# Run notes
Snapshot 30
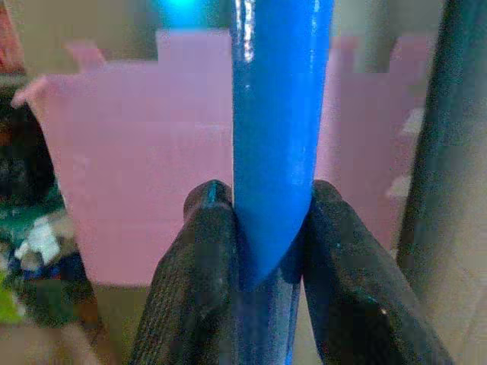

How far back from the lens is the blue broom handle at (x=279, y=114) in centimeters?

6.6

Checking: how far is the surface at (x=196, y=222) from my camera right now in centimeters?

7.0

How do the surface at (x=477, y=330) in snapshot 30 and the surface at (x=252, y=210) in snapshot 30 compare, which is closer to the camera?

surface at (x=252, y=210) in snapshot 30

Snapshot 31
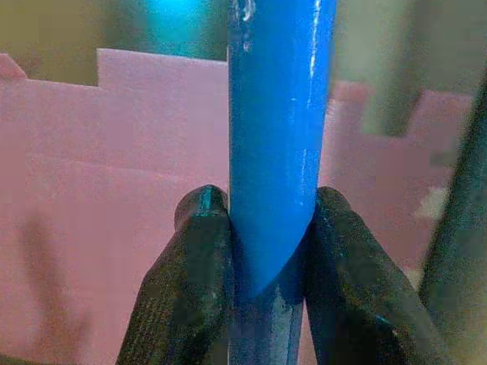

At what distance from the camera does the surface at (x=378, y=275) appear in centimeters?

6.3

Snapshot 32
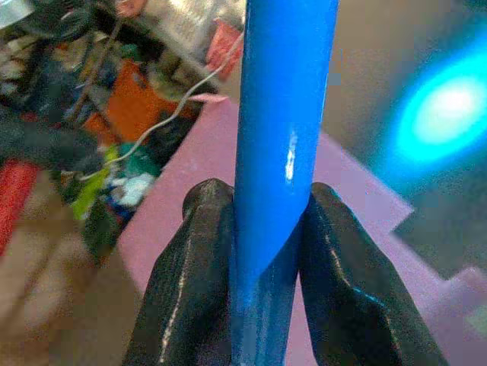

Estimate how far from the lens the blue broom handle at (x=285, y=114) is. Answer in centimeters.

7.0

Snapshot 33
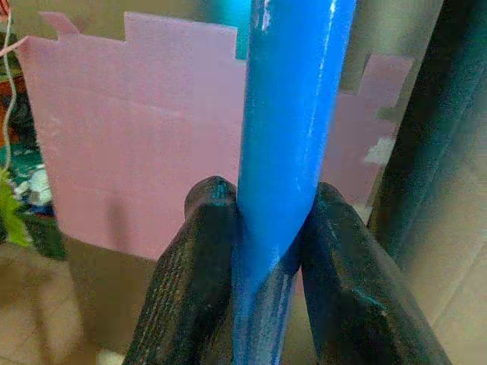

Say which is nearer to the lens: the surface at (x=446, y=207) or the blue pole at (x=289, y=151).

blue pole at (x=289, y=151)

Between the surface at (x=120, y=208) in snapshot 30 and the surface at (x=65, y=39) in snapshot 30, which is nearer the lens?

surface at (x=65, y=39) in snapshot 30

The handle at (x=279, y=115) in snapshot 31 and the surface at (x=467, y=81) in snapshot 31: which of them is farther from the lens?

surface at (x=467, y=81) in snapshot 31

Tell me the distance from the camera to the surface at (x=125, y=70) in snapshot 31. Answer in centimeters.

32.2

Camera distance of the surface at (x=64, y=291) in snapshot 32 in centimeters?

94.7

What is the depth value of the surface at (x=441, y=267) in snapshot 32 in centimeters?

32.0

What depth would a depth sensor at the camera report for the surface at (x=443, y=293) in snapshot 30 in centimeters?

52.9

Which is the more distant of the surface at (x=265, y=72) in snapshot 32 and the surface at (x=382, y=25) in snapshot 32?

surface at (x=382, y=25) in snapshot 32

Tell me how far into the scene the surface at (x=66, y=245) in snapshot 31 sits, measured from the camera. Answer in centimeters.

39.1

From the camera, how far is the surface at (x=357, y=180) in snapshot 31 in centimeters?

34.8

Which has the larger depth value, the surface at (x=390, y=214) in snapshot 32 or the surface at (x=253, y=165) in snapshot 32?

surface at (x=390, y=214) in snapshot 32

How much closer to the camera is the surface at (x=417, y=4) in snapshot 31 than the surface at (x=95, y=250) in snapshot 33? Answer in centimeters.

27.7

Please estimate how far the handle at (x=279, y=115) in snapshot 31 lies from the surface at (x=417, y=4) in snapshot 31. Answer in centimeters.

30.9

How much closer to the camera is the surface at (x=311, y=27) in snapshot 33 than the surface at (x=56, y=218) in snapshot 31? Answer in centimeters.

32.1

